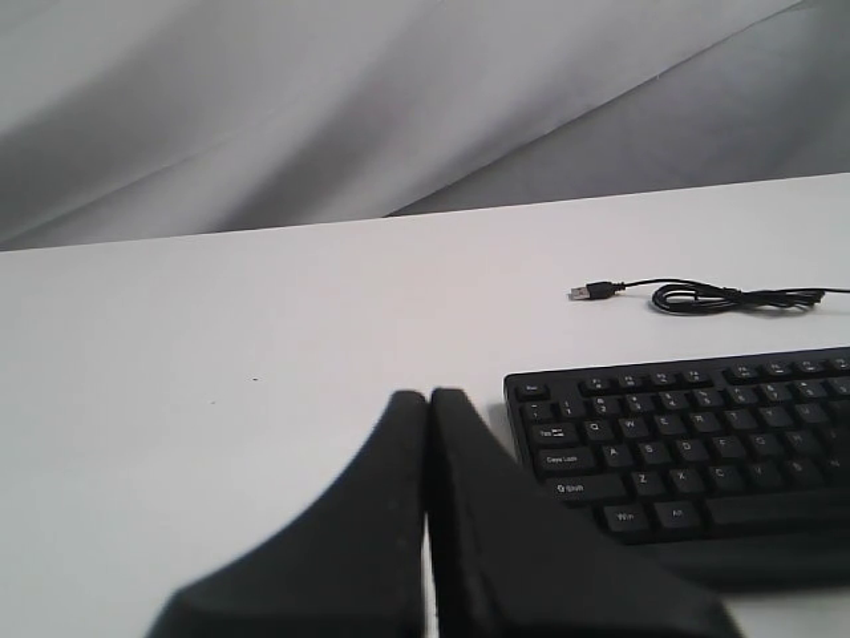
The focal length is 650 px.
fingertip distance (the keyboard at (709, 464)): 28 centimetres
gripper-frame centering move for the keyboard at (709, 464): 15 centimetres right, 13 centimetres down
